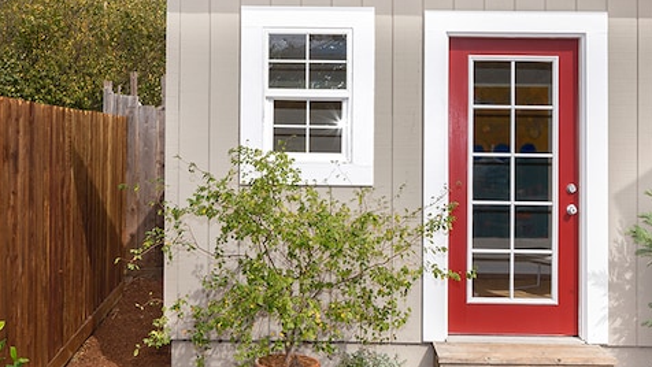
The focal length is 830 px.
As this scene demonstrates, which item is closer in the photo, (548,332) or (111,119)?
(548,332)

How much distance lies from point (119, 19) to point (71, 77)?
6.01 ft

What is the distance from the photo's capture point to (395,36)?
529 centimetres

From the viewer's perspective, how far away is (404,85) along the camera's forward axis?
5312mm

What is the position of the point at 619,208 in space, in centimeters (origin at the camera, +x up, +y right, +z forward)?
(-16, 192, 535)

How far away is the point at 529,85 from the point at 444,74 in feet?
1.94

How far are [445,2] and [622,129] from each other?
4.69ft

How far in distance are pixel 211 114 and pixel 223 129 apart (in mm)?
126

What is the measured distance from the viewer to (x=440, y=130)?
209 inches

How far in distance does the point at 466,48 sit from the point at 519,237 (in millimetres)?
1295

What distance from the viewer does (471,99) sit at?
5.39 metres

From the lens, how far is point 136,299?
337 inches

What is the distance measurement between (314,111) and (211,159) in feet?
2.40

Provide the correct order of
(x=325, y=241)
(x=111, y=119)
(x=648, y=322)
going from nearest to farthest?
(x=325, y=241), (x=648, y=322), (x=111, y=119)

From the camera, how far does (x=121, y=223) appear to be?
28.1 feet

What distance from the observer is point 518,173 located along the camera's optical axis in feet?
17.8

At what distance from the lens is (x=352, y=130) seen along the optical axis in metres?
5.30

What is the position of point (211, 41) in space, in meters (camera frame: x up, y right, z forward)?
(0.92, -0.74, 5.33)

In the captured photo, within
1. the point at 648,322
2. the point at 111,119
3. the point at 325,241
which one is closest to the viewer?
the point at 325,241

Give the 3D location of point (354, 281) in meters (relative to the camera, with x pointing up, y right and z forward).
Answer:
(-0.54, 0.16, 4.65)

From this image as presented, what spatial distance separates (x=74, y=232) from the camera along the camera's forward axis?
20.6 feet

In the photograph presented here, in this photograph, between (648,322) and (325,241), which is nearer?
(325,241)
